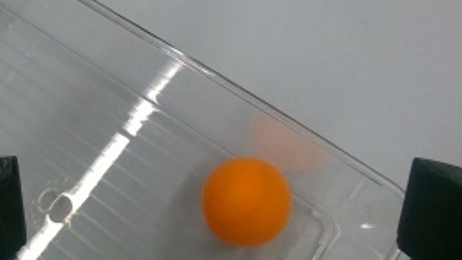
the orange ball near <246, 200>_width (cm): 4
